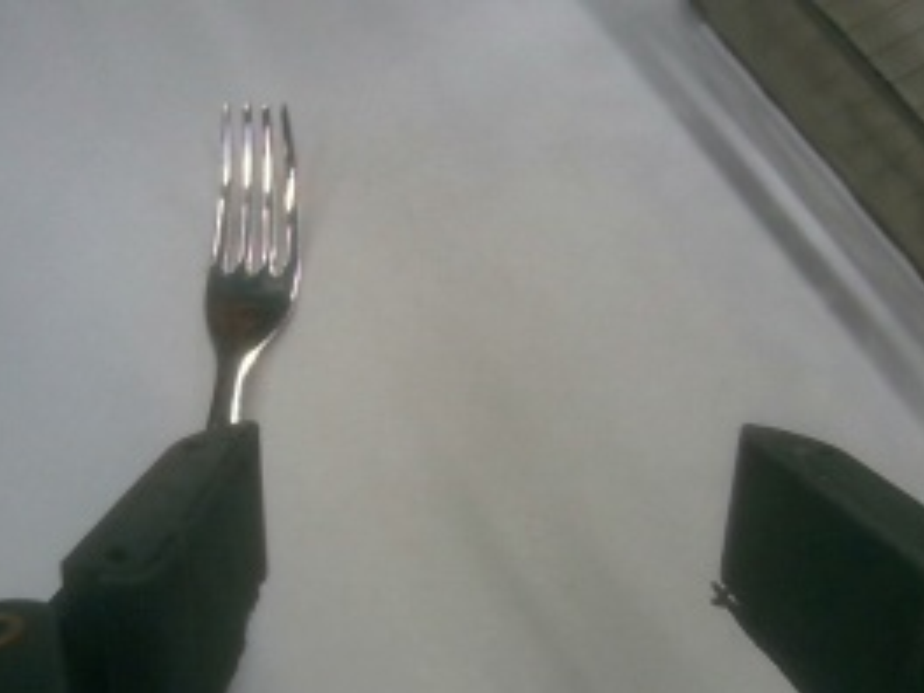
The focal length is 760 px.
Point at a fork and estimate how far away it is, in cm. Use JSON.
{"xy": [253, 271], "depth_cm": 20.1}
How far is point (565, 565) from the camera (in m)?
0.177
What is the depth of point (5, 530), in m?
0.185
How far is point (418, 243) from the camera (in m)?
0.202
